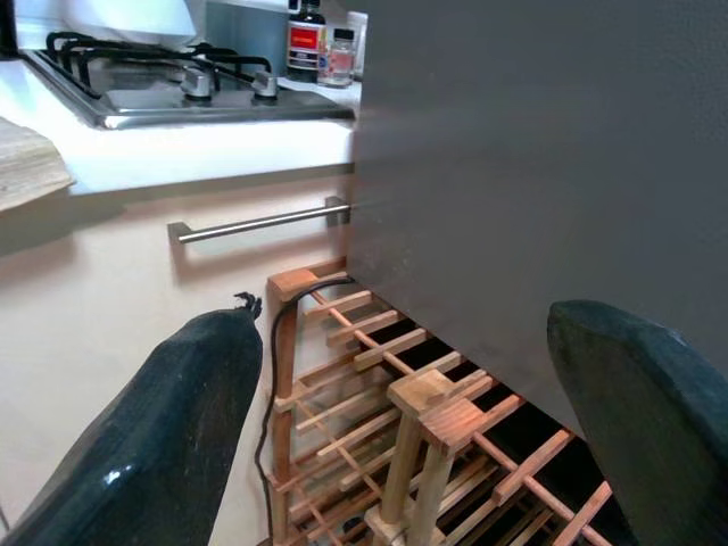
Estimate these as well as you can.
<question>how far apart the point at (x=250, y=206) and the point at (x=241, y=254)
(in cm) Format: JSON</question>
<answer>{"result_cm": 5.4}</answer>
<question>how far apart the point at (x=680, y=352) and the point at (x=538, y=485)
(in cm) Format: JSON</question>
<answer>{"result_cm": 30.2}</answer>
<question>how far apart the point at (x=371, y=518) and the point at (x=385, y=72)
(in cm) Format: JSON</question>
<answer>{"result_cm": 44.7}</answer>
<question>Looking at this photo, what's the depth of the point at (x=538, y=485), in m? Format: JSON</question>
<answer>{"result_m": 0.329}</answer>
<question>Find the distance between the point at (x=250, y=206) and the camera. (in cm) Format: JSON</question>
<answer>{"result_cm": 48.1}</answer>
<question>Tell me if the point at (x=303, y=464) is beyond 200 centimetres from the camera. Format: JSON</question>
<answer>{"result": false}</answer>
